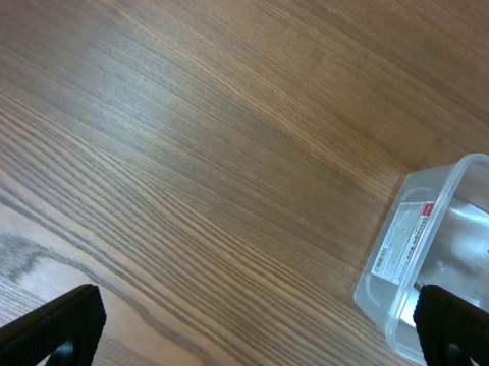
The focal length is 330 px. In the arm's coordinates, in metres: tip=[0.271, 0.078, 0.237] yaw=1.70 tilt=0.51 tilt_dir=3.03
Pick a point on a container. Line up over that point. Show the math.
Container: pixel (471, 208)
Spot straight below the gripper: (228, 225)
Offset right in the image ≈ 0.280 m
Offset up in the image ≈ 0.020 m
Image right, in the arm's axes = (cos(yaw), sin(yaw)) = (cos(1.70), sin(1.70)) = (-0.129, 0.992)
Image up, in the arm's axes = (-sin(yaw), cos(yaw)) = (-0.992, -0.129)
Move = offset right * image right + offset up * image up = 0.280 * (-0.129, 0.992) + 0.020 * (-0.992, -0.129) = (-0.056, 0.275) m
New position = tip + move = (0.271, 0.078) + (-0.056, 0.275) = (0.215, 0.353) m
Distance to move = sqrt((-0.056)^2 + 0.275^2) = 0.281 m
Lined up already (within 0.02 m)? 0.281 >= 0.02, so no
